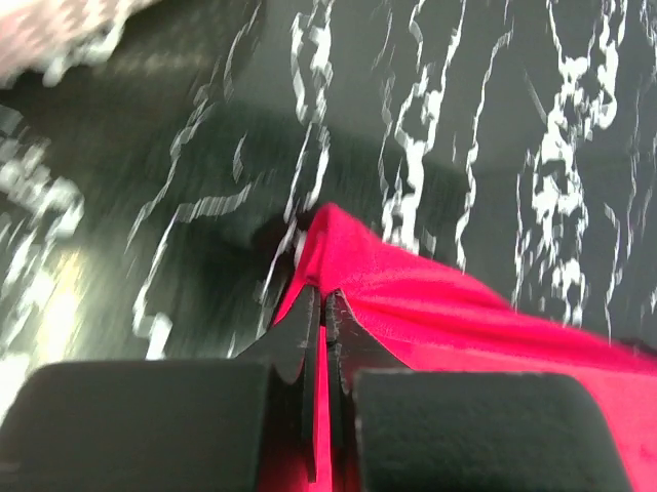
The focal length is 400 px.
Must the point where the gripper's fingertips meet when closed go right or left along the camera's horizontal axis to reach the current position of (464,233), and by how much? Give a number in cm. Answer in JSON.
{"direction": "right", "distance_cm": 7.7}

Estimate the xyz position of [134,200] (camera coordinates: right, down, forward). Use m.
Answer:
(-0.080, -0.020, 0.164)

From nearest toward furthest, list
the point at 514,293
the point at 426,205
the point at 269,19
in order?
the point at 269,19, the point at 426,205, the point at 514,293

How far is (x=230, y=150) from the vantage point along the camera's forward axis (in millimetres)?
176

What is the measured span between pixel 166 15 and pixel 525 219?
0.706 ft

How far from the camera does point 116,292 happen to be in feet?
0.536

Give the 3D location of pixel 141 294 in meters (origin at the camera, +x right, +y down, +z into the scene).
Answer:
(-0.079, 0.019, 0.167)

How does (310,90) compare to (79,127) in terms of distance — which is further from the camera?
(310,90)

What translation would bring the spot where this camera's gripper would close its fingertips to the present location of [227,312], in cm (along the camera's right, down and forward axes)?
(-4.4, 0.9, 3.1)

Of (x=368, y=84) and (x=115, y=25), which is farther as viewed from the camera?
(x=368, y=84)

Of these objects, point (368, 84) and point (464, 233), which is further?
point (464, 233)

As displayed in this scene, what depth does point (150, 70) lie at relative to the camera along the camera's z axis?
0.163 meters

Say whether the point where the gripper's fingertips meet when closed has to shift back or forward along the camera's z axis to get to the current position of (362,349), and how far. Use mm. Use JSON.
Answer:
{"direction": "back", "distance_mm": 58}

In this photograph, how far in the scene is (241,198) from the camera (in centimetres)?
17.9

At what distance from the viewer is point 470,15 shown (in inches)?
8.57

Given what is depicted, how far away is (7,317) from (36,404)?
0.510ft

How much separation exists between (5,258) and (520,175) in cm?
25.6

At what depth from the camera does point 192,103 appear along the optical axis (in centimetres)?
16.9

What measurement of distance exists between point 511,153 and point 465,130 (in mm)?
35

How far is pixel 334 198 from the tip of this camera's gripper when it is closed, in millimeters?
64

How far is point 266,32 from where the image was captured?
7.03 inches

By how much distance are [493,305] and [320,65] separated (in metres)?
0.160

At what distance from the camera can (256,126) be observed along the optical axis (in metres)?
0.179

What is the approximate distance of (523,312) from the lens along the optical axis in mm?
243

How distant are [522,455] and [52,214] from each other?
176 millimetres

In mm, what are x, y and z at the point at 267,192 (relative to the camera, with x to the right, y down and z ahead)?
(-29, -26, 183)

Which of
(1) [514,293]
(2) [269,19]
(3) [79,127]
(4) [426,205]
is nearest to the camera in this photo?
(3) [79,127]
